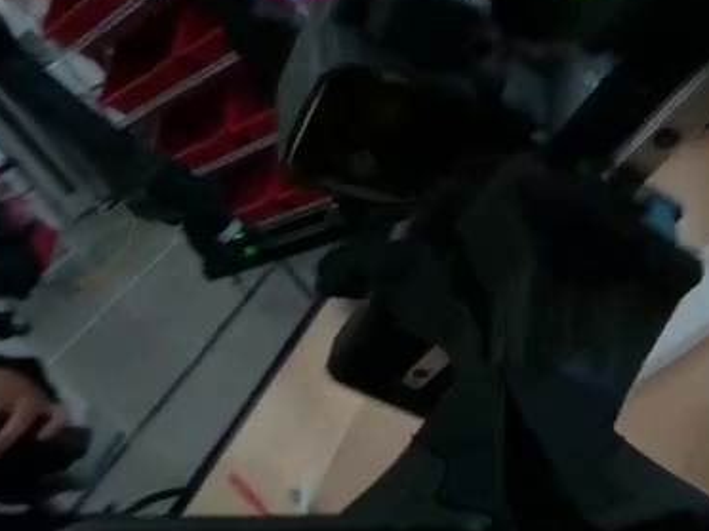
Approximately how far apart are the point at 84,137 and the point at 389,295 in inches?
22.91

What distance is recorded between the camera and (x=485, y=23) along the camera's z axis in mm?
168

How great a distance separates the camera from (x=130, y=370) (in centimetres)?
242.5

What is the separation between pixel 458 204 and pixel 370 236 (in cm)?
38.1

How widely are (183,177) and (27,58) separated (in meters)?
0.189

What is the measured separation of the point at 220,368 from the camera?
2.096 metres

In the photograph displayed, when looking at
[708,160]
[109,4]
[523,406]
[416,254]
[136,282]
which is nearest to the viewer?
[523,406]

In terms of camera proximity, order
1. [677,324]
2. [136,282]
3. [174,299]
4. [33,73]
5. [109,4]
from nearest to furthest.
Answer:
[677,324]
[33,73]
[109,4]
[174,299]
[136,282]

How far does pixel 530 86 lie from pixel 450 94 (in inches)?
1.38

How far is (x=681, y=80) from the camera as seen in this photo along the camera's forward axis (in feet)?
0.429

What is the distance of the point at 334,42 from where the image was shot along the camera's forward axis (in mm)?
163

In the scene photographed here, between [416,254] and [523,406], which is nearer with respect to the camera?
[523,406]

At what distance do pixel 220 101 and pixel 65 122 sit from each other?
5.699 feet

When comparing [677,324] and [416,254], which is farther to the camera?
[677,324]

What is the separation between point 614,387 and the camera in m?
0.144

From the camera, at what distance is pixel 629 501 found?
0.057m

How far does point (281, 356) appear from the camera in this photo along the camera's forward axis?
0.541 metres

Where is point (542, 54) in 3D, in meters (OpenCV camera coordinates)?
(0.063, -0.071, 0.203)

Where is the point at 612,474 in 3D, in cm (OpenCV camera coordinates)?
(2.8, 2.3, 6.3)

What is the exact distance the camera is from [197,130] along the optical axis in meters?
2.436

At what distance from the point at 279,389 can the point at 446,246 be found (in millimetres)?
346

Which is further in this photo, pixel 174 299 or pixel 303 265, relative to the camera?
pixel 174 299

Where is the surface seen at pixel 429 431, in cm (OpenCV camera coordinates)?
(1.0, 2.1, 7.6)
